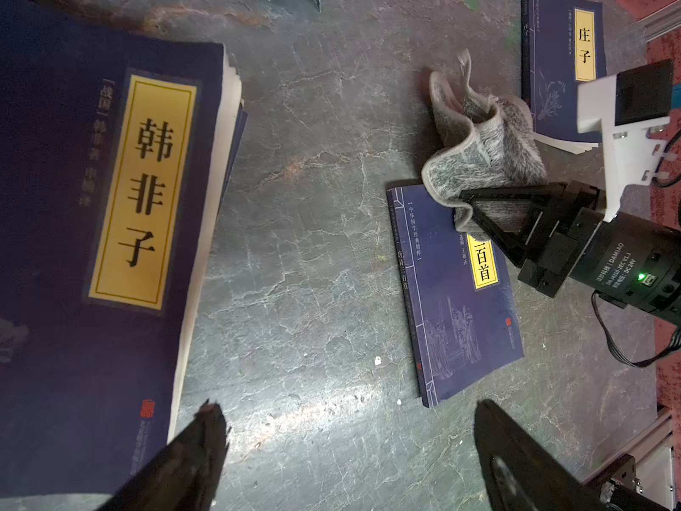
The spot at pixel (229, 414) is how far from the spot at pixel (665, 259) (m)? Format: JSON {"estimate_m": 0.304}
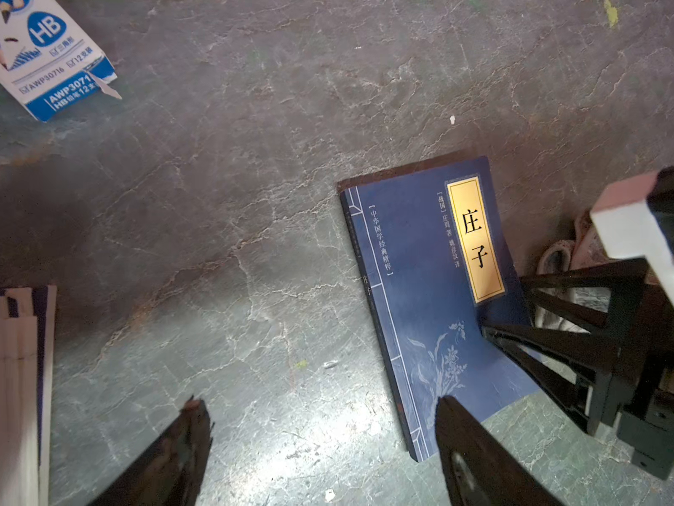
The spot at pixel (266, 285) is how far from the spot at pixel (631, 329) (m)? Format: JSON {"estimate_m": 0.212}
